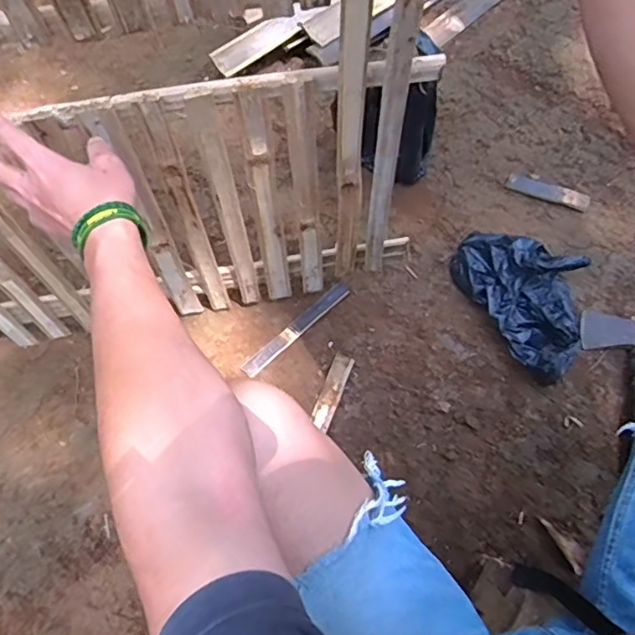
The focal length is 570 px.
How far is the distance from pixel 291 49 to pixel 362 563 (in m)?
0.98

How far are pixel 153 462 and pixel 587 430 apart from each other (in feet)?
2.33

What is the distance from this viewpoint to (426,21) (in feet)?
3.97

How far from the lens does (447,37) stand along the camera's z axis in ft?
3.73

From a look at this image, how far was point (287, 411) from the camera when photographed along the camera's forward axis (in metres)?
0.40

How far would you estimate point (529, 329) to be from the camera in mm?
864

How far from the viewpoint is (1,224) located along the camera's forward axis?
63.7 centimetres

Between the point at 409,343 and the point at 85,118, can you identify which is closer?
the point at 85,118

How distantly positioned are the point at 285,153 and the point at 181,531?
44.0 cm

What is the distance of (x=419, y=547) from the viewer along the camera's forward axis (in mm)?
470

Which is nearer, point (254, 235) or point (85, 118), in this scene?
point (85, 118)

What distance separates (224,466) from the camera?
0.32 metres

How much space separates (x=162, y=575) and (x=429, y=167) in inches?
34.89

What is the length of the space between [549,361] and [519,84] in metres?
0.57

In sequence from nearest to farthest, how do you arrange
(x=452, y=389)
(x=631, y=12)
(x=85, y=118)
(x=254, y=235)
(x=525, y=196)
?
(x=631, y=12) → (x=85, y=118) → (x=254, y=235) → (x=452, y=389) → (x=525, y=196)

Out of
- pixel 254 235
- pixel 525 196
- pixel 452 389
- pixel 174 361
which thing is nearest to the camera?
pixel 174 361

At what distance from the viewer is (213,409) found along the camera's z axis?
34.1 cm

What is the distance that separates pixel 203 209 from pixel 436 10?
0.82 meters

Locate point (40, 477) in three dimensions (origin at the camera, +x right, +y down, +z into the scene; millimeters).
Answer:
(-387, 223, 795)

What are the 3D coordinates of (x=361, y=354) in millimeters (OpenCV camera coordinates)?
(67, 57, 870)

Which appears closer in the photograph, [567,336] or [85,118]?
[85,118]

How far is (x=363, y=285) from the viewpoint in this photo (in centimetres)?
91.7

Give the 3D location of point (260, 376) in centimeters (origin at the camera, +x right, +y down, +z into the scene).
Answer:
(-8.6, 8.8, 85.1)
